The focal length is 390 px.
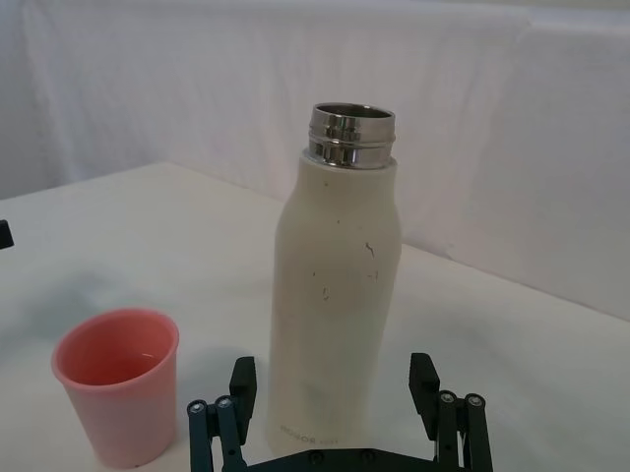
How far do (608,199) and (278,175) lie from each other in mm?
442

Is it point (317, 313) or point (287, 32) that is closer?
point (317, 313)

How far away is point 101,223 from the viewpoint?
1.802ft

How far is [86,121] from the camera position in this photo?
86.8 centimetres

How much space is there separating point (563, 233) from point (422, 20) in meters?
0.290

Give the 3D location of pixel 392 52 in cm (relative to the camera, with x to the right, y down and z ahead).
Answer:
(8.9, -22.9, 46.4)

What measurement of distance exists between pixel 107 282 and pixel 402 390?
0.329 metres

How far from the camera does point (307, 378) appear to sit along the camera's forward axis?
0.703 feet

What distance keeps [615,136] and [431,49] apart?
20.9 cm

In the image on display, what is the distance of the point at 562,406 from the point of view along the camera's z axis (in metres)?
0.322

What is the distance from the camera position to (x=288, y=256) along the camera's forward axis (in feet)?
0.622

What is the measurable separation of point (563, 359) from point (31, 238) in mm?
634

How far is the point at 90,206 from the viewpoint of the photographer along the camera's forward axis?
0.596 metres

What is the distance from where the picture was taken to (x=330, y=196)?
0.568ft

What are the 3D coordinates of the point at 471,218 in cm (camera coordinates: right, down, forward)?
(19.3, -3.0, 48.8)

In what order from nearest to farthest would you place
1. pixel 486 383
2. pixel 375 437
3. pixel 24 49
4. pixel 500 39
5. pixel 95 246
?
pixel 375 437 → pixel 486 383 → pixel 500 39 → pixel 95 246 → pixel 24 49

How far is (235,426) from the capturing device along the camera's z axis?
142 millimetres

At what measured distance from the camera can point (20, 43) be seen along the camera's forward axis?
0.841 metres

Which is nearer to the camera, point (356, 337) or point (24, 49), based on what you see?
point (356, 337)

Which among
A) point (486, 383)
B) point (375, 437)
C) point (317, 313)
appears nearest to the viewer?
point (317, 313)

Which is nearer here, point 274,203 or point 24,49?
point 274,203

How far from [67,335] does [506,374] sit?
34.8cm

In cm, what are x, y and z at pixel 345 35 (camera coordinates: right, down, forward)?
(3.4, -26.2, 48.8)
